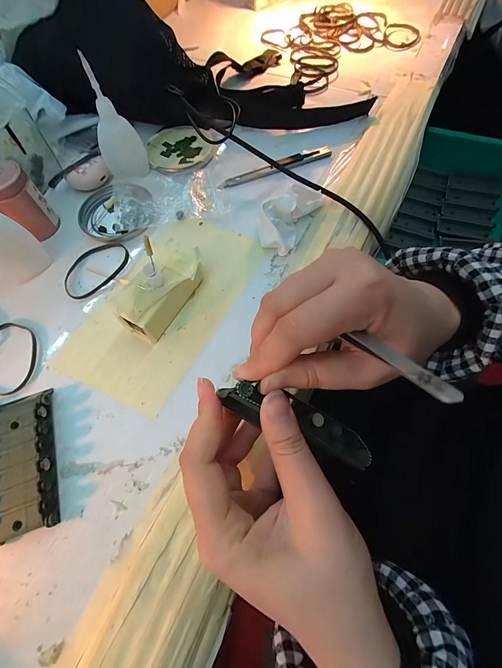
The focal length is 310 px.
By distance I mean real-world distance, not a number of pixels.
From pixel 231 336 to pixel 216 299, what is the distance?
0.040m

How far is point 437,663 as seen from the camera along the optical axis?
5.57 inches

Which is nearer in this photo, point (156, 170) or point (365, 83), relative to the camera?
point (156, 170)

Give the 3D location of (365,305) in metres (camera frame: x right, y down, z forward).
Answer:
(0.052, -0.013, 0.142)

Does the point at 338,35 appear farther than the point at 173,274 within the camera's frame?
Yes

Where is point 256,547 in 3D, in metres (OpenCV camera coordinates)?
(0.002, 0.095, 0.140)

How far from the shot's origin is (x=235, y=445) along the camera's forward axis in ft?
0.670

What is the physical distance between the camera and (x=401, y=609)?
0.169 metres

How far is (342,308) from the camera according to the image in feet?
0.468

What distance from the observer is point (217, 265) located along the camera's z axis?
0.951 feet

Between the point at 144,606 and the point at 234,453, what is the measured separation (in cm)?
9.8

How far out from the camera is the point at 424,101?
0.386 metres

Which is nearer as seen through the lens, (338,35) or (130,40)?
(130,40)

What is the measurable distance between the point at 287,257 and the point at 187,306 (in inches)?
4.20

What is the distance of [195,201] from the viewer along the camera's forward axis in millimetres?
319

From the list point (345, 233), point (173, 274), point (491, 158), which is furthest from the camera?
point (491, 158)

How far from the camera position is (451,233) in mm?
578

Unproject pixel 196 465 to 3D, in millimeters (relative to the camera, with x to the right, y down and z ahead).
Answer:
(-26, 62, 147)

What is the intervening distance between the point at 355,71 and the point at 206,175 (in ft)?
0.976

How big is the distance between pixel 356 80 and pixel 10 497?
59.4 cm

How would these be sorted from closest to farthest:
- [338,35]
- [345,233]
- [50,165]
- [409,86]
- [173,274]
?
[173,274] → [345,233] → [50,165] → [409,86] → [338,35]

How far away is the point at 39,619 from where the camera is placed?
0.189m

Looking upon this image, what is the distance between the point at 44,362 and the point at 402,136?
0.452 m
